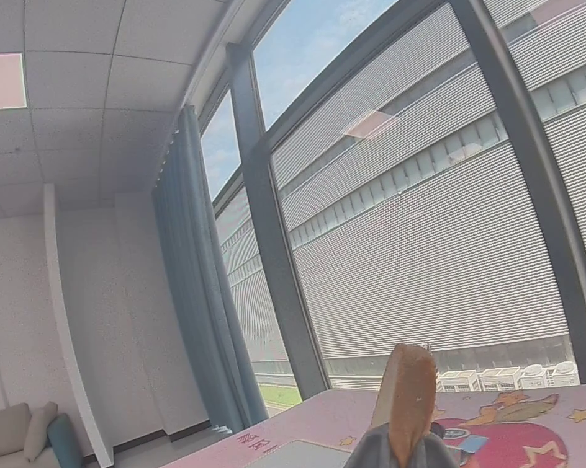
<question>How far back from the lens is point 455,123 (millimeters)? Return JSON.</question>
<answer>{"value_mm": 932}</answer>
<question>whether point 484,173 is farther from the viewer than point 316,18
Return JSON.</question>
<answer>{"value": false}</answer>
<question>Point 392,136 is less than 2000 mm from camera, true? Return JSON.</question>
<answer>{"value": true}</answer>
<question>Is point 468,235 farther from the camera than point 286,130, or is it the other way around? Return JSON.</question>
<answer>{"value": "point 286,130"}</answer>
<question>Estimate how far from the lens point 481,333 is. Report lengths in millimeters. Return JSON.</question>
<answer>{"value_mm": 879}</answer>
